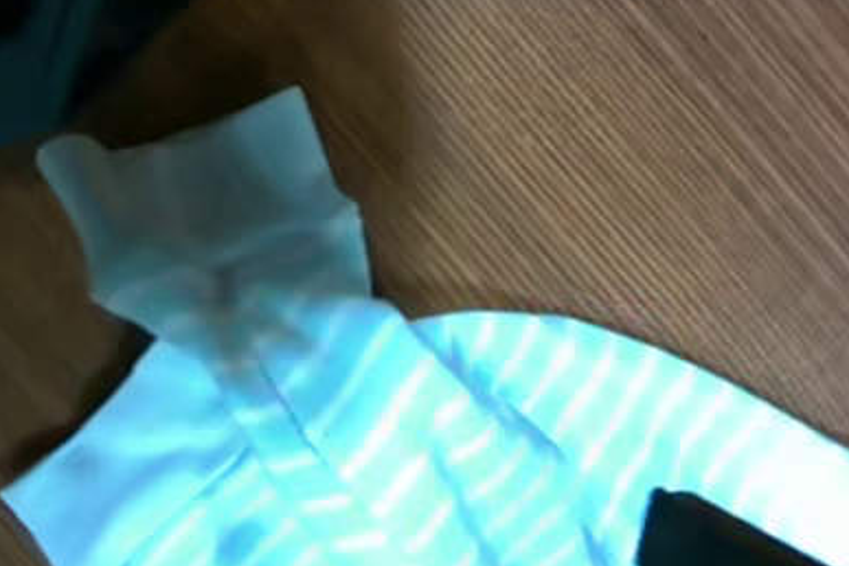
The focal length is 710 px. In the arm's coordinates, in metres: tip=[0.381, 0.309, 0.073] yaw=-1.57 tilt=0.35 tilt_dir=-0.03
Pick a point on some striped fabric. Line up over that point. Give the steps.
Striped fabric: at (356, 479)
Where the gripper would land: (320, 404)
Error right in the image ~ 0.008 m
Error up in the image ~ -0.017 m
Image right, in the arm's axes = (cos(yaw), sin(yaw)) = (cos(-1.57), sin(-1.57)) = (0.001, -1.000)
Image up, in the arm's axes = (-sin(yaw), cos(yaw)) = (1.000, 0.001)
Move = error right * image right + error up * image up = 0.008 * (0.001, -1.000) + (-0.017) * (1.000, 0.001) = (-0.017, -0.008) m
Target = tip + move = (0.381, 0.309) + (-0.017, -0.008) = (0.364, 0.301) m
Distance to move = sqrt((-0.017)**2 + (-0.008)**2) = 0.019 m
Lined up before the move (within 0.02 m)? 0.019 < 0.02, so yes
